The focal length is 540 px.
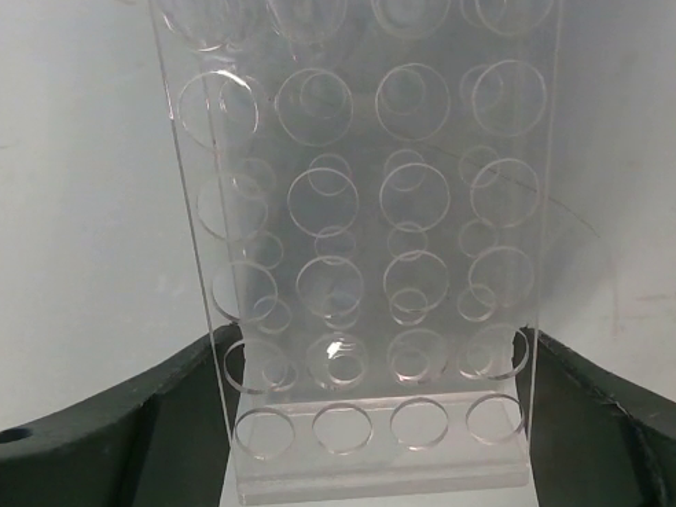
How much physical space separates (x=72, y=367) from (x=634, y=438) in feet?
0.517

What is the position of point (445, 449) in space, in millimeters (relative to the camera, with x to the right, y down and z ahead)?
(31, 56, 148)

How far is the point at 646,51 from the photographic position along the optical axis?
0.128m

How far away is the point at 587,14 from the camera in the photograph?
0.412 feet

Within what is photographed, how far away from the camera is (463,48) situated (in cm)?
12.6

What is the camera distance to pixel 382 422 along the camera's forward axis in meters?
0.145

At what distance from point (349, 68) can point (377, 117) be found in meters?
0.013

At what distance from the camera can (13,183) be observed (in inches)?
5.87

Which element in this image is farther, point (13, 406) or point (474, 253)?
point (13, 406)

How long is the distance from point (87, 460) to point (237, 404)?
69 millimetres

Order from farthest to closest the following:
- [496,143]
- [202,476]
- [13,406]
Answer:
[13,406], [496,143], [202,476]

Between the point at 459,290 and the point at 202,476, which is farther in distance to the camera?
the point at 459,290

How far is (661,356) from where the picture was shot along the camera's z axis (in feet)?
0.517

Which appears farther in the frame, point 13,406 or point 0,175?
point 13,406

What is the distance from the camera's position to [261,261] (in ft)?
0.451

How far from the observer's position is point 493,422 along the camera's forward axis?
0.147 metres

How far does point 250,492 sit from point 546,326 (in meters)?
0.097

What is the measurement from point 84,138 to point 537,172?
0.117 m

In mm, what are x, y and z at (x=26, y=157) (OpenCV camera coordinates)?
(-80, -25, 146)

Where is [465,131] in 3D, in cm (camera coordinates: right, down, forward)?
(3.1, -3.0, 13.1)

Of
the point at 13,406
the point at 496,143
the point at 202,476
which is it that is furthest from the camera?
the point at 13,406

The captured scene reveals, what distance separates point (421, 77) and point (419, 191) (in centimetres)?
2.7

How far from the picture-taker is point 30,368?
0.171m
